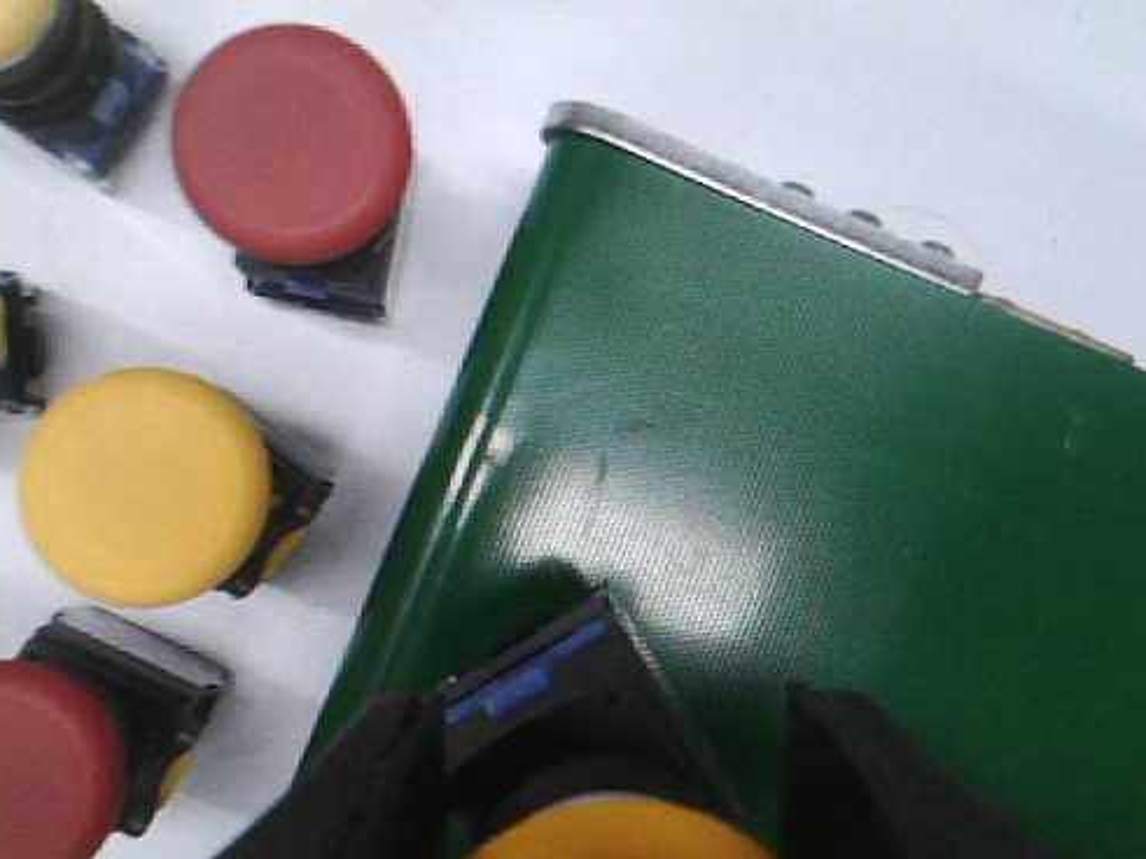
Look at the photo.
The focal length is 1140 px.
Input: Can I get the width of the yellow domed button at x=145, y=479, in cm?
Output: 3.8
